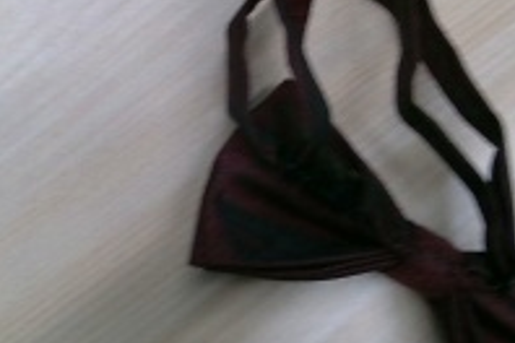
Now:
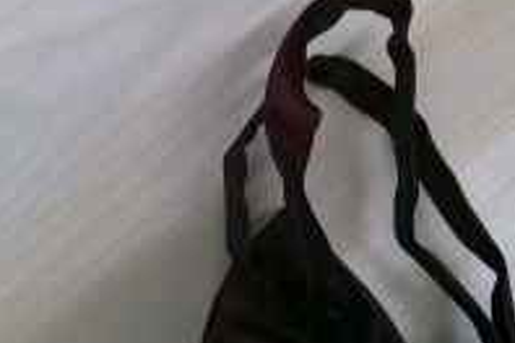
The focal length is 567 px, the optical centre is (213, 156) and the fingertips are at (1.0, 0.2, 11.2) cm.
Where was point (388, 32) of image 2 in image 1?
out of view
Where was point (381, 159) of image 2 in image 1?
[383, 42]
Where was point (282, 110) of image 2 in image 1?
out of view
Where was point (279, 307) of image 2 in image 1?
[278, 165]
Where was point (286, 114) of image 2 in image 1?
out of view
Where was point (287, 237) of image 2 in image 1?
[288, 104]
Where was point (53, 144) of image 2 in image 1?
[58, 14]
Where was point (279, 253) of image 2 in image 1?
[280, 119]
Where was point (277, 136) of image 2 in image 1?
out of view
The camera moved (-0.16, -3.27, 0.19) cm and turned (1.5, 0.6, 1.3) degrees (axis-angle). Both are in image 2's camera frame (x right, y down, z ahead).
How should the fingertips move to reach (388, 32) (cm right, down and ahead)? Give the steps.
Match in image 1: out of view, so can't triangulate
Depth by eye ≈ 17.9 cm
Right of the camera = (x - centre x) × depth / focal length = (388 - 213) × 17.9 / 567 = 5.5 cm
Down from the camera = (y - centre y) × depth / focal length = (32 - 156) × 17.9 / 567 = -3.9 cm
From the fingertips = (right, down, depth) - fingertips = (5.5, -3.9, 17.9) - (1.0, 0.2, 11.2) = (4.5, -4.1, 6.7) cm
If I closed now, would that point be between the fingertips? no
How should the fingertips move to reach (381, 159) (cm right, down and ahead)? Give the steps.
Match in image 1: (383, 42)
Lens distortion: small
Corrected for the turn = (383, 42) rotated by (-1.5, -0.6, -1.3) degrees = (373, 54)
Disparity in y = 54 - 159 = -105 px
Pixels from centre = 54 - 156 = -102 px
Depth = (focal length × move down - pixels from centre × move ahead) / disparity = (567 × (-3.27) - (-102) × 0.19) / (-105) = (-1854.09 - (-19.38)) / (-105) = -1834.71 / (-105) = 17.5 cm
Right of the camera = (x - centre x) × depth / focal length = (381 - 213) × 17.5 / 567 = 5.2 cm
Down from the camera = (y - centre y) × depth / focal length = (159 - 156) × 17.5 / 567 = 0.1 cm
From the fingertips = (right, down, depth) - fingertips = (5.2, 0.1, 17.5) - (1.0, 0.2, 11.2) = (4.2, -0.1, 6.3) cm
If I closed now, would that point be between the fingertips? no
